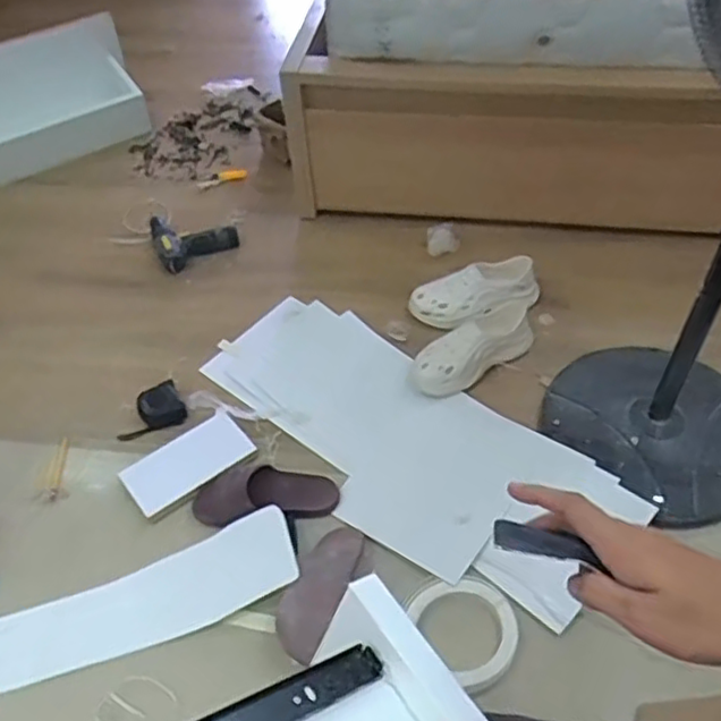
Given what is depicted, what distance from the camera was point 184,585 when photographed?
1.155 m

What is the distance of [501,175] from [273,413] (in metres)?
0.784

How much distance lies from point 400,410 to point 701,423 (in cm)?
53.3

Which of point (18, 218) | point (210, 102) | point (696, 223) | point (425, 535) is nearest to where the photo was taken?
point (425, 535)

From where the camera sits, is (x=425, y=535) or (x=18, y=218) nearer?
(x=425, y=535)

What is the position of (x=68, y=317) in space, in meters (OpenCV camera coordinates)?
(-0.670, -0.098, 1.667)

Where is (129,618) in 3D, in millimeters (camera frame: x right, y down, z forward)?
(-361, 404, 1137)

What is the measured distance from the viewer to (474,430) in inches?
52.41

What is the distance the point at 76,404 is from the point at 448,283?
0.807 metres

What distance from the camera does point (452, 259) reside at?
5.475ft

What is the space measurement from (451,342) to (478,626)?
1.749ft

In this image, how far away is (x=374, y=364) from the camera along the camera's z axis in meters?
1.457

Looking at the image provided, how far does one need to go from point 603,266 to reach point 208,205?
0.982 metres

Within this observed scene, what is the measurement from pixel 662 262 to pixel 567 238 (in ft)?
0.701

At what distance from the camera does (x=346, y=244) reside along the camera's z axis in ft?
5.756

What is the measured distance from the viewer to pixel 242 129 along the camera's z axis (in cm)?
208.5

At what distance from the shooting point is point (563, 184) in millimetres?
1655

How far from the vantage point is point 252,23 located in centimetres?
243.1

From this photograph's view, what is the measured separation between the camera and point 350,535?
119.8cm

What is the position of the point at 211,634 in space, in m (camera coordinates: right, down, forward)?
(-0.228, 0.418, 1.109)

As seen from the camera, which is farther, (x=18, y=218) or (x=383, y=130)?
(x=18, y=218)

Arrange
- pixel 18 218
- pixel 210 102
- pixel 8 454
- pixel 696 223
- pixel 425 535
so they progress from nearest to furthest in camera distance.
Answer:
pixel 425 535
pixel 8 454
pixel 696 223
pixel 18 218
pixel 210 102

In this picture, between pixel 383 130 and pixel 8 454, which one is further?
pixel 383 130
